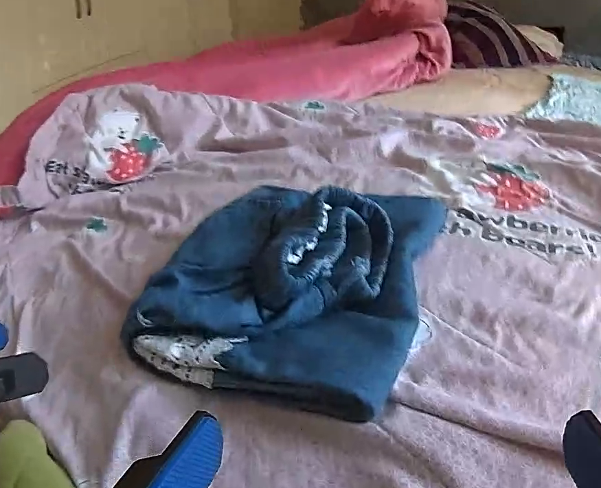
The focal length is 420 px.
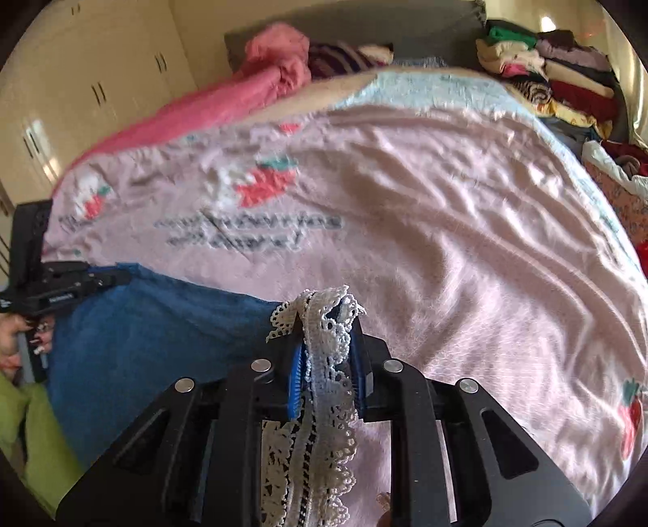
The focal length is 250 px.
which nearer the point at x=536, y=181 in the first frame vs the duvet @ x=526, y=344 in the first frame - the duvet @ x=526, y=344 in the first frame
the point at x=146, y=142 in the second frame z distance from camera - 56.8 cm
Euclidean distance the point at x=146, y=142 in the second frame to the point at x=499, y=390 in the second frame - 91.2 cm
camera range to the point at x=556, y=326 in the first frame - 22.8 cm
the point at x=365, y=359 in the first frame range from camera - 21.1 cm
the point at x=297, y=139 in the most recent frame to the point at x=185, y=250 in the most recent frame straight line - 26.1 cm
